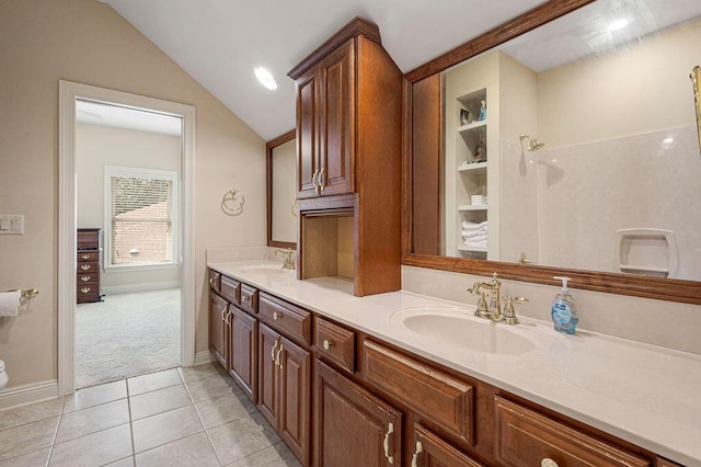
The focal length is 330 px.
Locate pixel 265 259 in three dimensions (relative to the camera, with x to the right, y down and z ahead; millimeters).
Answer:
(-834, 253, 3221)

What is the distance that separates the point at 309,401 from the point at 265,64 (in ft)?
6.79

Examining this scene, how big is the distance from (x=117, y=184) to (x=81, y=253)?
1.27 m

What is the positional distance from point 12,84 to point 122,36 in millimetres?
795

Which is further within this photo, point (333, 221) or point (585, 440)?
point (333, 221)

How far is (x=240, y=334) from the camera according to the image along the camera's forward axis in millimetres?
2186

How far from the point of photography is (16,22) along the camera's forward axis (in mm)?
2168

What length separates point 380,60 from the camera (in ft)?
5.49

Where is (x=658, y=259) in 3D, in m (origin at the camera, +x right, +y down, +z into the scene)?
(0.95, 0.08, 1.01)

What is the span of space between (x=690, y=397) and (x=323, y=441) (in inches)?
47.6

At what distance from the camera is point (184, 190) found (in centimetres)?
277

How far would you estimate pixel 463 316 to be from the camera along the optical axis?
4.41 feet

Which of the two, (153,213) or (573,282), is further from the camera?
(153,213)

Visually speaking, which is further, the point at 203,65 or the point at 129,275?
the point at 129,275

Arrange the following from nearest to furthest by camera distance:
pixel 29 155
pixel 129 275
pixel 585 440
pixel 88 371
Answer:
pixel 585 440 → pixel 29 155 → pixel 88 371 → pixel 129 275

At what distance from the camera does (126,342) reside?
3.34 meters

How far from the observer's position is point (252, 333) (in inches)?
78.7

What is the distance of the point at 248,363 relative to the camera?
2.08 m

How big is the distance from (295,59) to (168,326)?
3.38 metres

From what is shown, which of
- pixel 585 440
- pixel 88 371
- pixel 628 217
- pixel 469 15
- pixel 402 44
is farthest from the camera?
pixel 88 371

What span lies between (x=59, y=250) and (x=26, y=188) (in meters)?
0.46

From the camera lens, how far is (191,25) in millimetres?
2254

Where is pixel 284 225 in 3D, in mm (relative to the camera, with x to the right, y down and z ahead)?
(-599, -74, 2963)
